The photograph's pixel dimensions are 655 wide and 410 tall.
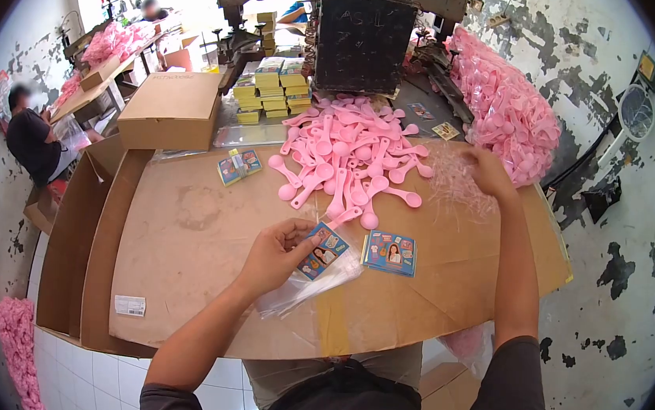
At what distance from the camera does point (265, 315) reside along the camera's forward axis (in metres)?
0.360

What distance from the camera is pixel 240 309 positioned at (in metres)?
0.310

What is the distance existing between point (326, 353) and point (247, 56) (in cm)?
83.2

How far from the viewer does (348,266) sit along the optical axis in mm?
414

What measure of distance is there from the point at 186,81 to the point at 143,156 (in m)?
0.243

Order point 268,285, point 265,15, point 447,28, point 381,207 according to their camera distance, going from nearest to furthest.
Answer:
point 268,285
point 381,207
point 447,28
point 265,15

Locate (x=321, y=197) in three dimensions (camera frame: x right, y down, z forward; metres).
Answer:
(-0.012, -0.014, 0.486)

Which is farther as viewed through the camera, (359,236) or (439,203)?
(439,203)

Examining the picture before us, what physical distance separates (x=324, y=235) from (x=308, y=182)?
15.3 centimetres

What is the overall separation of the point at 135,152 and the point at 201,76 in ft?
0.963

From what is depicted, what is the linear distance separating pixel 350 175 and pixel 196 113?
38.2 centimetres

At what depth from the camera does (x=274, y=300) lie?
0.386m

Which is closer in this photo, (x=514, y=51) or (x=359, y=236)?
(x=359, y=236)

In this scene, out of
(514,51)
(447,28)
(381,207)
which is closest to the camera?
(381,207)

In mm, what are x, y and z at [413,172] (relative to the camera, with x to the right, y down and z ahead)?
(200, -78, 537)

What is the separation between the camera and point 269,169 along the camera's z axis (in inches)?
20.31

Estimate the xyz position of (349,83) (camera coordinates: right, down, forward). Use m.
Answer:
(0.053, -0.287, 0.520)

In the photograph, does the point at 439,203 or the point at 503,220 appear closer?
the point at 503,220

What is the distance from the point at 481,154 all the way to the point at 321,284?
15.78 inches

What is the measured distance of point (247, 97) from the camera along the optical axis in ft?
1.830

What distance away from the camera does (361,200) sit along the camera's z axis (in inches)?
18.31

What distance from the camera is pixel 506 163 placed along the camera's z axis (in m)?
0.493

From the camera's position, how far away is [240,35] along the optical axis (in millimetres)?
592
